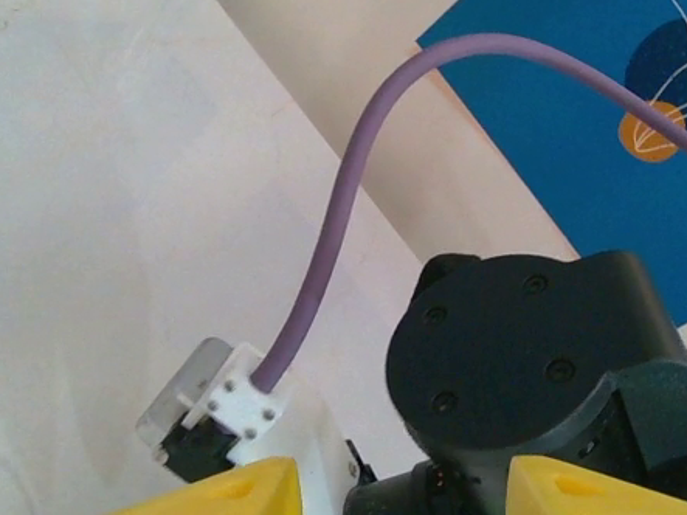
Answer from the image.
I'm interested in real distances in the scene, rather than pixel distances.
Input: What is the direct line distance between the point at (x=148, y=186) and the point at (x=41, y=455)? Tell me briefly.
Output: 8.0 inches or so.
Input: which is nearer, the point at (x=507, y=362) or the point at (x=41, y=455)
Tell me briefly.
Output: Looks like the point at (x=507, y=362).
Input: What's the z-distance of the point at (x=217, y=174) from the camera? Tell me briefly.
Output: About 19.6 inches.
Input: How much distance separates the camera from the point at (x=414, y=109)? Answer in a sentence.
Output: Its depth is about 26.7 inches.
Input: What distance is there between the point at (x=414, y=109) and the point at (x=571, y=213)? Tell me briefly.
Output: roughly 8.1 inches
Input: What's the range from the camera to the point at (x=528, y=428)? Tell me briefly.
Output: 4.9 inches or so.
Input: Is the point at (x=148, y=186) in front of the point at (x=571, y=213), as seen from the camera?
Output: yes
